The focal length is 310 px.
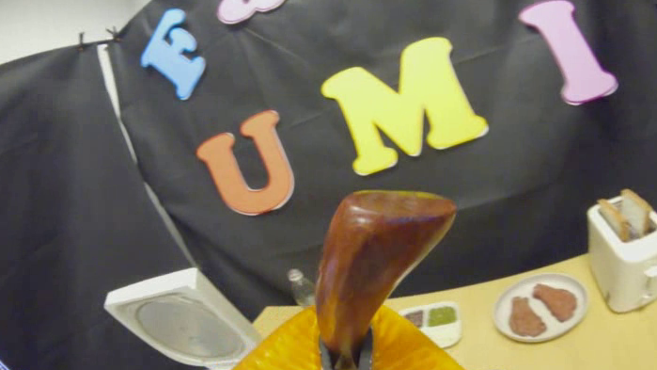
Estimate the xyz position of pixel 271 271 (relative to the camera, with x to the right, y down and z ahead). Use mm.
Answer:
(-191, 323, 943)

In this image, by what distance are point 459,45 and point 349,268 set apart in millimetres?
739

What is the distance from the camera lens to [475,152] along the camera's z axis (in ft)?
2.156

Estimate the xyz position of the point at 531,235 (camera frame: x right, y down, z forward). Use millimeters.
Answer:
(525, 151, 641)

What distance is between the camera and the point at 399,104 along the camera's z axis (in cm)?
70.3

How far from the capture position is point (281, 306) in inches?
38.81

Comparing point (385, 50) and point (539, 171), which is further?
point (385, 50)

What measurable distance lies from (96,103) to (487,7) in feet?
4.218

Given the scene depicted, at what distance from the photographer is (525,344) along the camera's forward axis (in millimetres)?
398

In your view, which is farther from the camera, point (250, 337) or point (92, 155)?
point (92, 155)

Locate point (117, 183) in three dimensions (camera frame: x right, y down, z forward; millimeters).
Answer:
(-705, -7, 824)

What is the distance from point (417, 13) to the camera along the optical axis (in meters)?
0.622

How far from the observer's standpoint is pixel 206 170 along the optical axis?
3.039 feet

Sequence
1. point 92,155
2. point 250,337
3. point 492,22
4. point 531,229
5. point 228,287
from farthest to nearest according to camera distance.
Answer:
point 228,287 → point 92,155 → point 531,229 → point 492,22 → point 250,337

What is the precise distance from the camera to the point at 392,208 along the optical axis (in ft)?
0.264

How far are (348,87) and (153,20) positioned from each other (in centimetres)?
84.4

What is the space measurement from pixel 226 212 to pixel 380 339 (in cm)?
91.2

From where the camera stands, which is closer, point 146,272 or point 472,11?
point 472,11

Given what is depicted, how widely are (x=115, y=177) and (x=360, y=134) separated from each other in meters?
0.810

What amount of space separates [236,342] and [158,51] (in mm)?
1035

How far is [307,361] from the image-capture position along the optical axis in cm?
9.0

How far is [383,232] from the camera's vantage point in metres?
0.077

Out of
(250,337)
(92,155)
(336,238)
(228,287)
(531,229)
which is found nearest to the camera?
(336,238)
